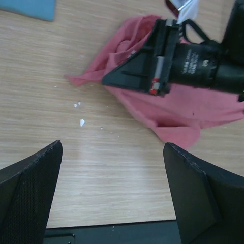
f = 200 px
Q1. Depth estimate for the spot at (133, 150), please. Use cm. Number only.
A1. 47.6

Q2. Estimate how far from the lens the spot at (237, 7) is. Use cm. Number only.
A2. 19.0

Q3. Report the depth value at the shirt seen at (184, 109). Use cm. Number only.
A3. 47.8

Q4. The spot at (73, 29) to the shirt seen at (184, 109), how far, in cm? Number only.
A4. 32.4

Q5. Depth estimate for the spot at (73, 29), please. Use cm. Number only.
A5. 46.6

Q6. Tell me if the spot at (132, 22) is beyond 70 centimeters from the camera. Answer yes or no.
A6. No.

